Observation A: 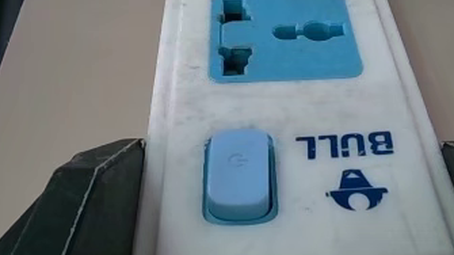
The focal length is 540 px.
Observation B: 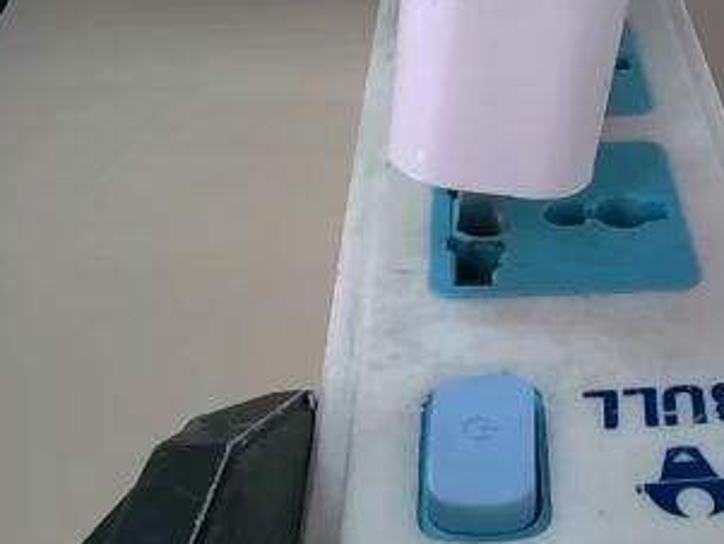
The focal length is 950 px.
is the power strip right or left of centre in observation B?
right

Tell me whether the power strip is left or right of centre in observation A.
right

